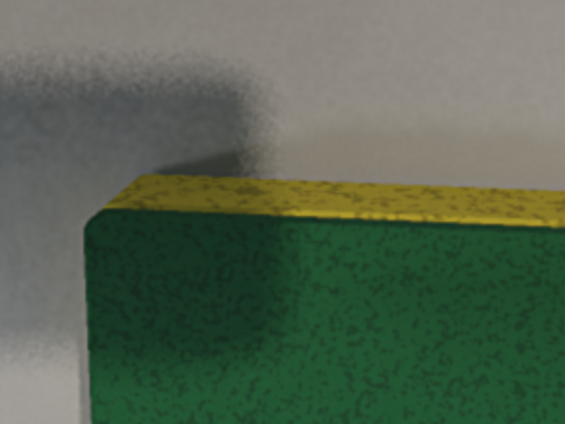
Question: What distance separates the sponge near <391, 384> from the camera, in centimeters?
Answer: About 17.3 cm.

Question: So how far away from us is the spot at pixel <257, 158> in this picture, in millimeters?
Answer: It's 196 mm away.

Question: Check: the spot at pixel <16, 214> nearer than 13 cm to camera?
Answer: nope

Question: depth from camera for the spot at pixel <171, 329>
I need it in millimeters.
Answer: I'd say 176 mm.

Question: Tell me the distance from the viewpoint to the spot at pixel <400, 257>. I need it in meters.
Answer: I'd estimate 0.168 m.

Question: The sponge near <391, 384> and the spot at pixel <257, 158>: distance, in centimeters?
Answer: Just about 4.6 cm.

